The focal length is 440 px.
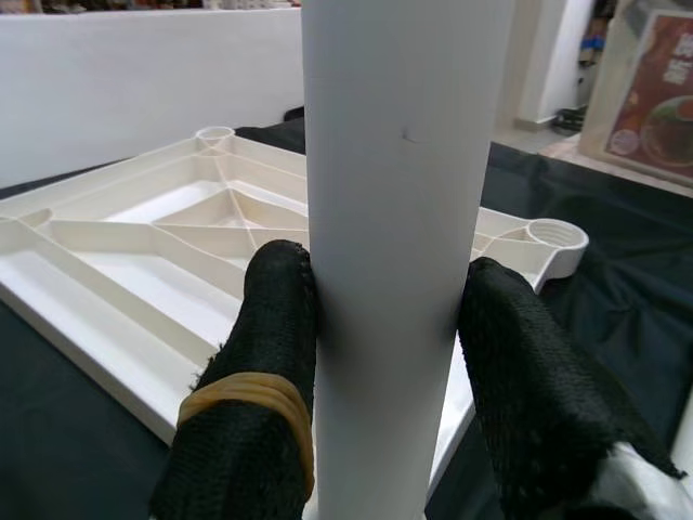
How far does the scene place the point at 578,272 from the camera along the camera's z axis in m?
0.380

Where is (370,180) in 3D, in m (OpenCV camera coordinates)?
(0.003, -0.012, 0.072)

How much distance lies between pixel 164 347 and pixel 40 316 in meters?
0.098

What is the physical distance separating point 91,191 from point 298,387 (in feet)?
1.560

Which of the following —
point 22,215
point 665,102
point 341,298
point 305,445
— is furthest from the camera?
point 665,102

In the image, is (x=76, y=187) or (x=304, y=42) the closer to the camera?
(x=304, y=42)

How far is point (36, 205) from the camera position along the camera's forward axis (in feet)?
1.336

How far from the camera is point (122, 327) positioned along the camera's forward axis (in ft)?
1.020

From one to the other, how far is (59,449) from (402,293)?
0.266 metres

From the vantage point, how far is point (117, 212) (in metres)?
0.470

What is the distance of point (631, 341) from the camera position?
31.2cm

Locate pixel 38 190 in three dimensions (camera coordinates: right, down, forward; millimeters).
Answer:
(-300, -62, 408)

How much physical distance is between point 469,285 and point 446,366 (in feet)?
0.072

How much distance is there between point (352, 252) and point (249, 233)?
31.6 centimetres

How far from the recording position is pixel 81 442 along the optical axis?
250 mm

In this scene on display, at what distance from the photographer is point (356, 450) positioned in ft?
0.330

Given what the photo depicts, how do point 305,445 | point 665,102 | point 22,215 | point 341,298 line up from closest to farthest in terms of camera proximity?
point 305,445 < point 341,298 < point 22,215 < point 665,102

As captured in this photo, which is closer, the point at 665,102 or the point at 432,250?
the point at 432,250

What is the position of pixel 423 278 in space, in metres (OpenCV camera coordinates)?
(0.013, 0.004, 0.080)

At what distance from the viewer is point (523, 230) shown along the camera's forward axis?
39.5 centimetres

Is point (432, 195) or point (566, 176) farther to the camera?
point (566, 176)

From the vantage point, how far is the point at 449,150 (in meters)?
0.071
